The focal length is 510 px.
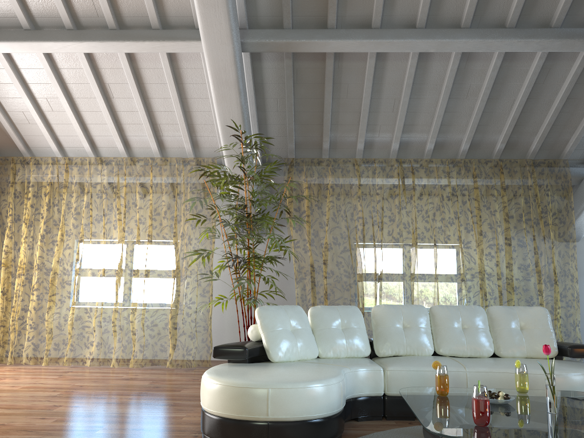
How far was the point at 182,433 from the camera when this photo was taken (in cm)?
315

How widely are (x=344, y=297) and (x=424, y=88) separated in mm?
7050

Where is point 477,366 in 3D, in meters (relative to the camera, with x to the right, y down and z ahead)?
(1.33, 1.06, 3.61)

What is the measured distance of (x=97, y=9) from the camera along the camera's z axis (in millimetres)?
4860

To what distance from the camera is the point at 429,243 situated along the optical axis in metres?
11.4

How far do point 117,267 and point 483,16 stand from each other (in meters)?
18.0

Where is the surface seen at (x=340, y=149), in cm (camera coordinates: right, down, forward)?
(61, -88, 636)

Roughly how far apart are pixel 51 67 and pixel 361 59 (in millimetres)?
3279

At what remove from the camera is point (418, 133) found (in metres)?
6.10

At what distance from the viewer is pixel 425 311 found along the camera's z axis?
13.8ft

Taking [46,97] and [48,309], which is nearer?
[46,97]

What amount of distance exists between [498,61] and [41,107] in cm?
510

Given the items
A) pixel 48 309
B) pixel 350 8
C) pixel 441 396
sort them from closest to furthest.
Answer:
1. pixel 441 396
2. pixel 350 8
3. pixel 48 309

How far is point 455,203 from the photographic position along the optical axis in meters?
11.7

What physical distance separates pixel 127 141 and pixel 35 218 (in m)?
10.3

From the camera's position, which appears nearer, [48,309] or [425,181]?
[425,181]

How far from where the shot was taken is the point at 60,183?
1478 centimetres

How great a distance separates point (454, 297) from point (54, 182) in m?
11.5

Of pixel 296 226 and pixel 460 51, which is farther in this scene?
pixel 296 226

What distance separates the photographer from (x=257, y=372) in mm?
3122

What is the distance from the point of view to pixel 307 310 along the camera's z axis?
1203cm

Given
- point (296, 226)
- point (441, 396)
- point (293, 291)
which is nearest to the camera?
point (441, 396)

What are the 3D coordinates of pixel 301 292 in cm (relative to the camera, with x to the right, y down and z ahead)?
(24, 176, 1213)
